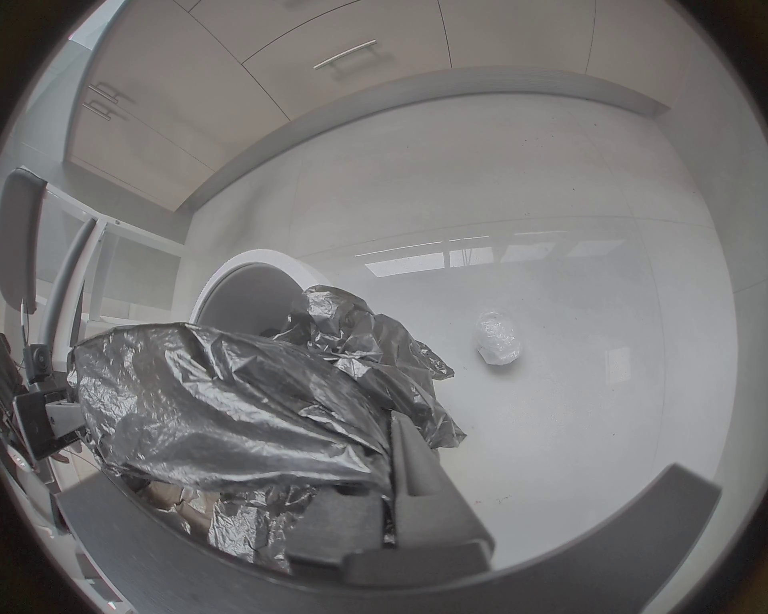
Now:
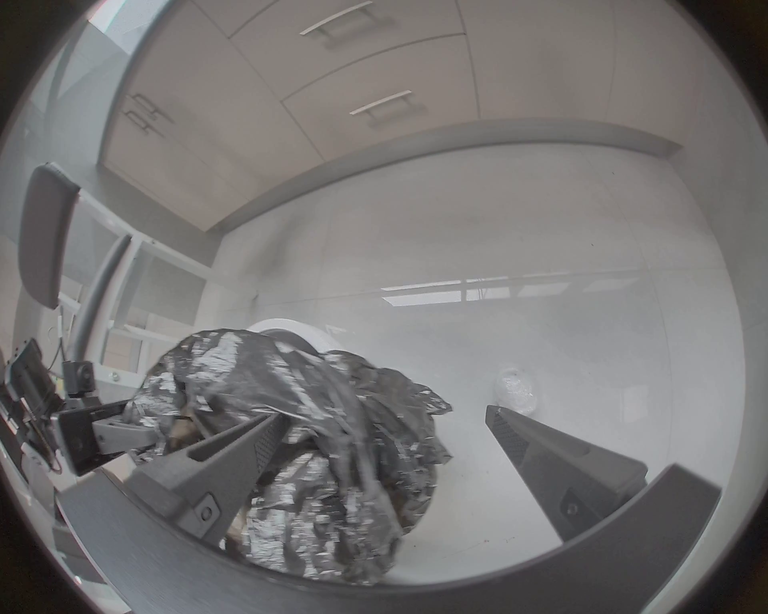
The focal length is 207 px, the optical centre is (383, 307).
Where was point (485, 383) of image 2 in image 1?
[464, 332]
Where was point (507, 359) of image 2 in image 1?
[487, 304]
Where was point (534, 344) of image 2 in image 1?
[514, 288]
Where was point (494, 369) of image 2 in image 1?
[473, 315]
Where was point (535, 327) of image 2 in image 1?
[515, 271]
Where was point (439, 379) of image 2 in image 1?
[416, 330]
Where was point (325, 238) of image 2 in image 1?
[293, 199]
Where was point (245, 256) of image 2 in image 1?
[216, 229]
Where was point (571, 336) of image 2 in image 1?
[554, 280]
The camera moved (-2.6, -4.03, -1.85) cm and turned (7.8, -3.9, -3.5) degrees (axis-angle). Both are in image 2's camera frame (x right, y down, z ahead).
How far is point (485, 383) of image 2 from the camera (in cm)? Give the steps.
In image 1: (464, 332)
Lens distortion: too large to triangulate
Estimated depth ≈ 32.2 cm
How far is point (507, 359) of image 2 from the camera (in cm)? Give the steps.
In image 1: (487, 304)
Lens distortion: too large to triangulate
Estimated depth ≈ 32.0 cm
